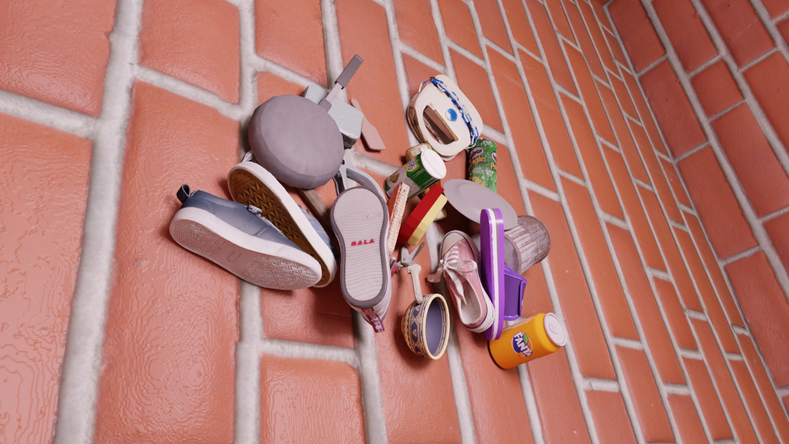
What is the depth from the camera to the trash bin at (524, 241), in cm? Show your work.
Opposite edges: (523, 215), (523, 274)
True size across the view ~ 13.2 cm
Size in pixels = 274 - 215 = 59 px
Focal length ~ 570 px
Distance from the camera = focal length * true size / size in pixels = 570 * 13.2 / 59 = 127.5 cm
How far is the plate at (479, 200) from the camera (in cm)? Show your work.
Opposite edges: (442, 186), (517, 223)
True size across the view ~ 18.0 cm
Size in pixels = sqrt((517 - 442)**2 + (223 - 186)**2) = 84 px
Distance from the camera = focal length * true size / size in pixels = 570 * 18.0 / 84 = 122.1 cm
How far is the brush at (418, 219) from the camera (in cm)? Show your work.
Opposite edges: (442, 188), (400, 246)
True size across the view ~ 14.3 cm
Size in pixels = sqrt((442 - 400)**2 + (246 - 188)**2) = 72 px
Distance from the camera = focal length * true size / size in pixels = 570 * 14.3 / 72 = 113.2 cm
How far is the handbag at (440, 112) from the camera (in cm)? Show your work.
Opposite edges: (420, 84), (472, 145)
True size across the view ~ 19.5 cm
Size in pixels = sqrt((472 - 420)**2 + (145 - 84)**2) = 80 px
Distance from the camera = focal length * true size / size in pixels = 570 * 19.5 / 80 = 138.9 cm
